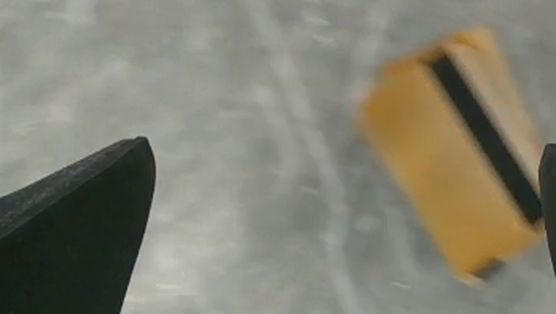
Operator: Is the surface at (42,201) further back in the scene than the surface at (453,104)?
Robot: no
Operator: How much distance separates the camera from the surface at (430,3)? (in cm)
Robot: 30.3
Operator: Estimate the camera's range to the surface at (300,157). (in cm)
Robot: 30.8
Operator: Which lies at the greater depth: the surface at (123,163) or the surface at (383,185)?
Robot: surface at (383,185)
